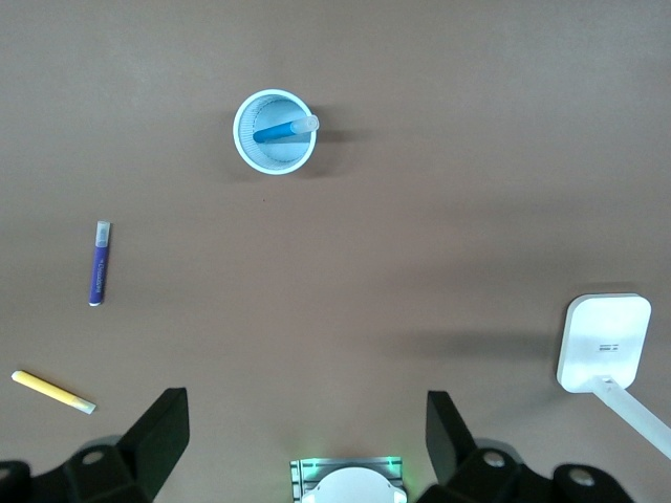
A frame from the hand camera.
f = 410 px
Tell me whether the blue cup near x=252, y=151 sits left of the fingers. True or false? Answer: true
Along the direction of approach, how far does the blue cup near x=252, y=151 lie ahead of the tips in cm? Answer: 33.8
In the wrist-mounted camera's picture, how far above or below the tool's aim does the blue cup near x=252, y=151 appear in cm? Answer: 14.3 up
